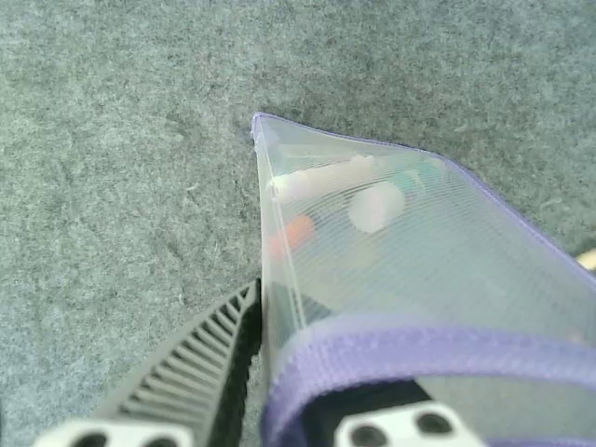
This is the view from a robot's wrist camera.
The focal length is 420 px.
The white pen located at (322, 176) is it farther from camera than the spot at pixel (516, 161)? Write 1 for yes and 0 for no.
0
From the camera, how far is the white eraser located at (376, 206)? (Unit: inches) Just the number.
9.4
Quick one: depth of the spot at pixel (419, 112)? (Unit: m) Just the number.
0.280
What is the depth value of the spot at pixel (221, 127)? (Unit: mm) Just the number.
268
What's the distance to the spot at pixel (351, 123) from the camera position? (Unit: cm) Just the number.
27.6
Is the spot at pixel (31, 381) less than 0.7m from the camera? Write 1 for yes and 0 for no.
1
